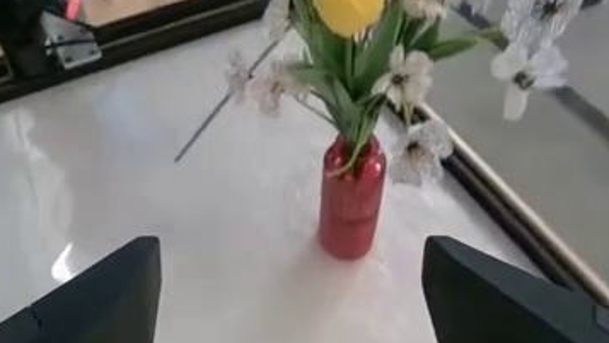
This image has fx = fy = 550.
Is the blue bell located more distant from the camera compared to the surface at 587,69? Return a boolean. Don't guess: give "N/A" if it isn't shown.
N/A
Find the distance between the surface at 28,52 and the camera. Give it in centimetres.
64.2cm.
